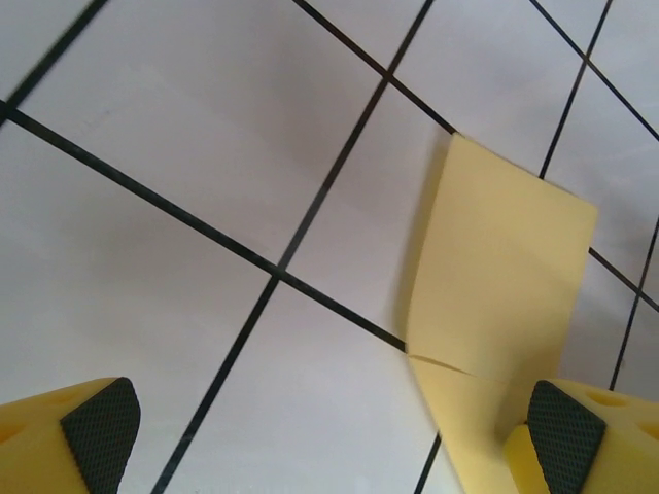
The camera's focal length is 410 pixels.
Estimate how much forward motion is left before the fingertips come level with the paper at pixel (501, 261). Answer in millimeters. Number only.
107
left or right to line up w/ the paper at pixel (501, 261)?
right
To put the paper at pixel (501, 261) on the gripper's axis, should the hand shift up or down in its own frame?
down
